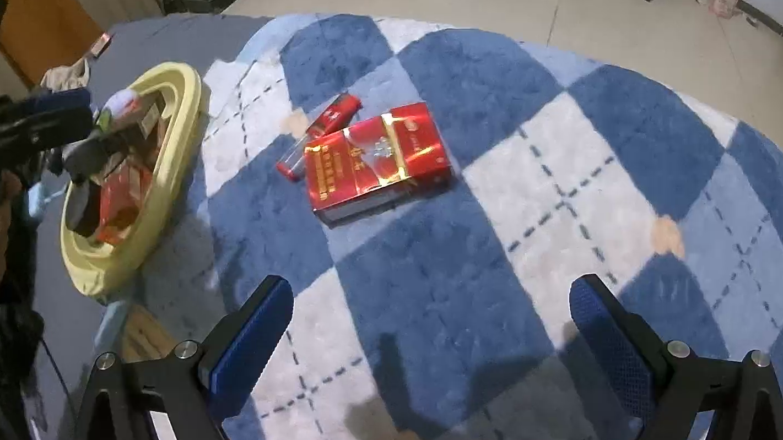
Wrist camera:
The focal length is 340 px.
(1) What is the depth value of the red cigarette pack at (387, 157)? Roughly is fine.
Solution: About 0.19 meters
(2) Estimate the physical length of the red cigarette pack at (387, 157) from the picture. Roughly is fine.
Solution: About 0.08 meters
